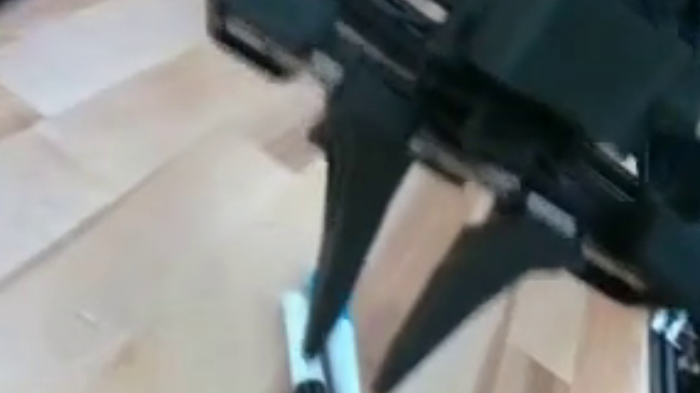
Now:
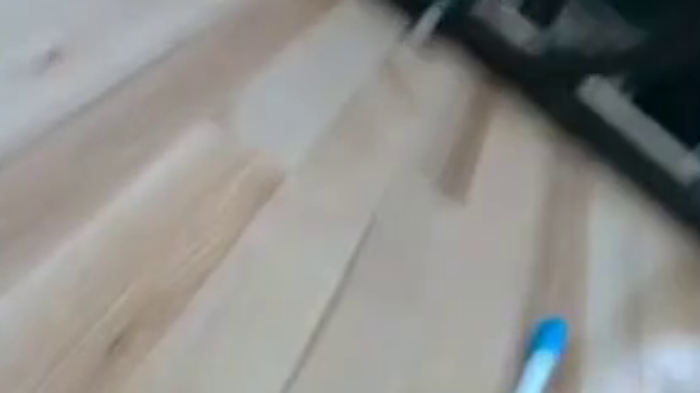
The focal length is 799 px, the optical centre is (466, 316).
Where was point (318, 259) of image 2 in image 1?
[50, 201]
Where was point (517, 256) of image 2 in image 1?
hidden
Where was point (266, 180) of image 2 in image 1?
[9, 116]
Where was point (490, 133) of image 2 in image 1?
hidden
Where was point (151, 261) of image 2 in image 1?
out of view
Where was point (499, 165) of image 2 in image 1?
hidden
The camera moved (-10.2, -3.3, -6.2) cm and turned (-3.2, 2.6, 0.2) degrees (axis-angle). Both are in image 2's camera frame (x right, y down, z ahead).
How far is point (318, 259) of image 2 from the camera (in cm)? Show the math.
Match in image 1: (50, 201)
Lens distortion: small
Corrected for the turn = (50, 201) rotated by (3.2, -2.6, -0.2) degrees = (-2, 153)
Shift in x = -2 - 318 = -320 px
Pixels from centre = -2 - 466 = -468 px
Depth = (focal length · move right - pixels from centre · move ahead) / shift = (799 · (-10.2) - (-468) · (-6.2)) / (-320) = (-8149.8 - 2901.6) / (-320) = -11051.4 / (-320) = 34.5 cm
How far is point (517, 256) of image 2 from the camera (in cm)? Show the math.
Match in image 1: hidden, so can't triangulate
Depth by eye ≈ 45.9 cm
